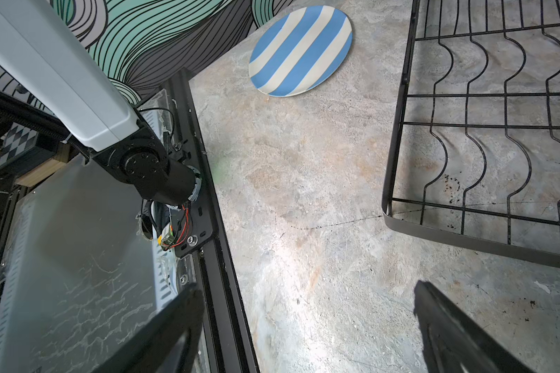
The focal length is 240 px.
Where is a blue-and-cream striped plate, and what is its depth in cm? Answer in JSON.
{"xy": [301, 49], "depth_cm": 44.0}
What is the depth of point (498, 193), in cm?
23.8
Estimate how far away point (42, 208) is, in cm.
54.2
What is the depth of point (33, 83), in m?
0.203
